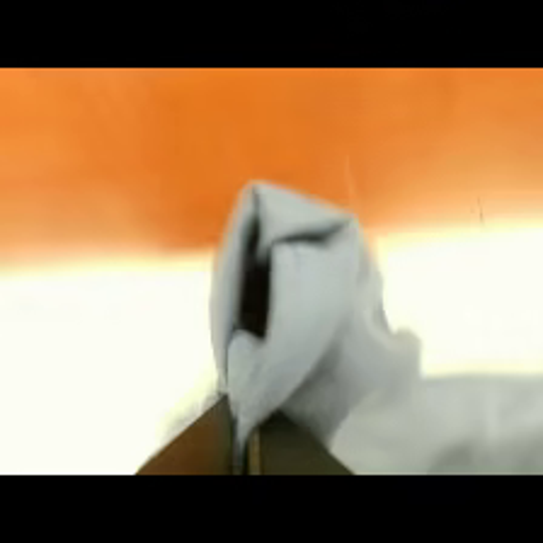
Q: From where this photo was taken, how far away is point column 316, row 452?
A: 14.2 centimeters
